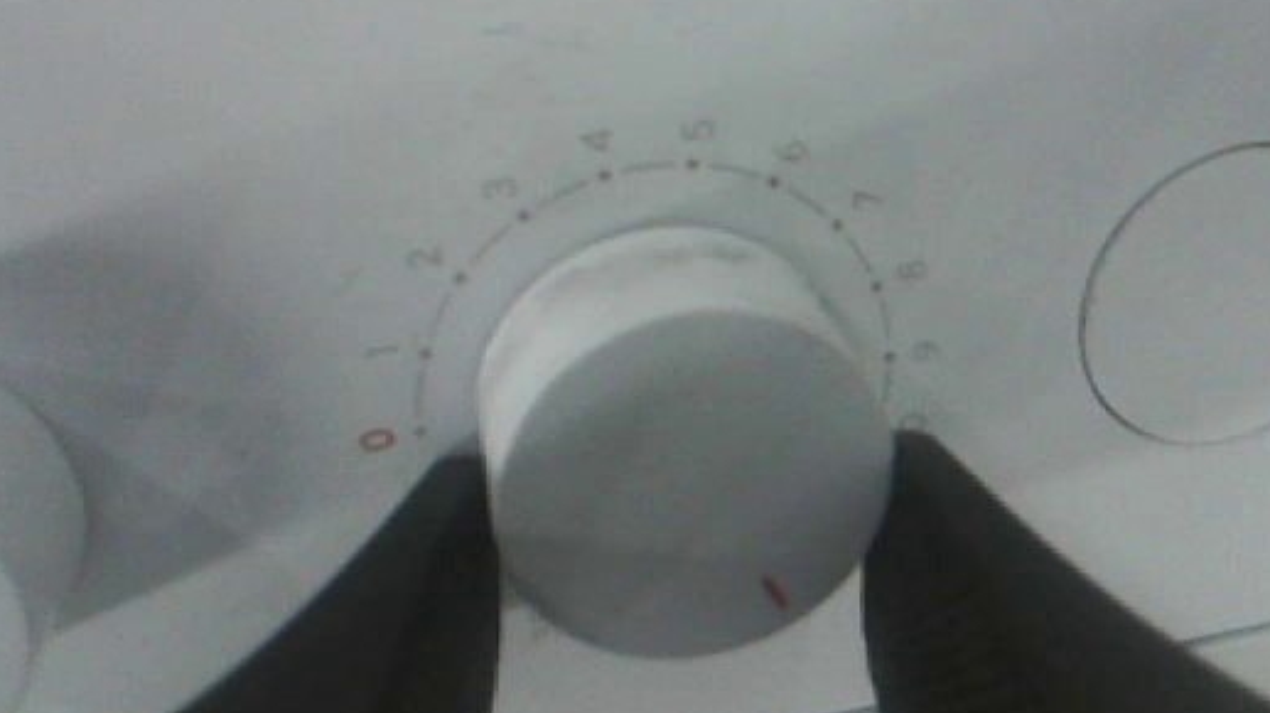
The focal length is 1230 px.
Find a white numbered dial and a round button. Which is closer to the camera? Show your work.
White numbered dial: at (679, 419), depth ≈ 10.5 cm
Round button: at (1231, 296), depth ≈ 13.0 cm
Compare the depths: 10.5 < 13.0
Answer: white numbered dial
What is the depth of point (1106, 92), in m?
0.119
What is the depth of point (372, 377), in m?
0.115
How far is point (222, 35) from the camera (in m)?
0.102
